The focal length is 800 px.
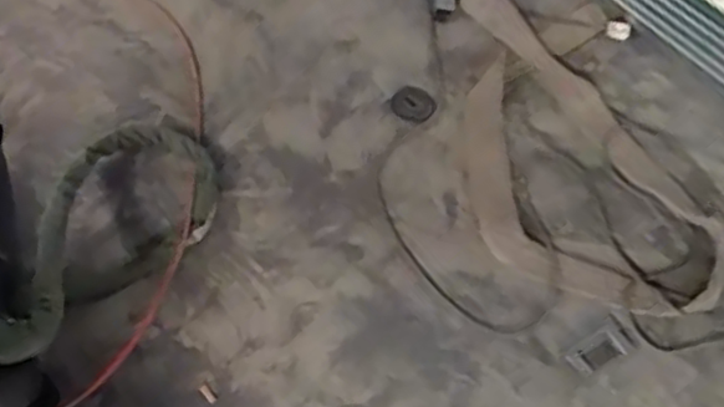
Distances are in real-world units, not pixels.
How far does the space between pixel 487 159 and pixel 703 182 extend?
0.40 metres

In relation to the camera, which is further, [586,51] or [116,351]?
[586,51]

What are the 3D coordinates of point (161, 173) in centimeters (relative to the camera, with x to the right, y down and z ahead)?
(-37.9, -5.6, 146.7)

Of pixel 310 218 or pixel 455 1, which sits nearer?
pixel 310 218

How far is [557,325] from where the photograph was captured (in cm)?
146.2

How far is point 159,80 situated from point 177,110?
103mm

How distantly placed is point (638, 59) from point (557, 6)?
0.691 feet

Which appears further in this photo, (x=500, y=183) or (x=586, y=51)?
(x=586, y=51)

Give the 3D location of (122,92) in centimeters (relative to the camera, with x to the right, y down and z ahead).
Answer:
(-47.9, -22.1, 155.7)

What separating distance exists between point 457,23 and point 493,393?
0.80 metres

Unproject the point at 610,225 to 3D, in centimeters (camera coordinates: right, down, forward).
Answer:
(43.8, 4.5, 154.9)

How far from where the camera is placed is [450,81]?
66.27 inches

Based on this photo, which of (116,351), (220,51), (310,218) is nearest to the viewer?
(116,351)

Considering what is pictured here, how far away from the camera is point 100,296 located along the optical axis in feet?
4.33

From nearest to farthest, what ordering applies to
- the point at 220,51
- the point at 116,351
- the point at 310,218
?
the point at 116,351
the point at 310,218
the point at 220,51

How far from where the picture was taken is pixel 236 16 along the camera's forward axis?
168.2 cm

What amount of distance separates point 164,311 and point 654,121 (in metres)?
1.03

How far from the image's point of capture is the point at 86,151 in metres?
1.42

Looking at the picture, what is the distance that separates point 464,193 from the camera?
60.38 inches

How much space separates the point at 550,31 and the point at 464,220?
46.7 cm

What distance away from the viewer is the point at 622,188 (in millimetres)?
1611

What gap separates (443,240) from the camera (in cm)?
150.1

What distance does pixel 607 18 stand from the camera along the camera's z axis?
1.80 metres
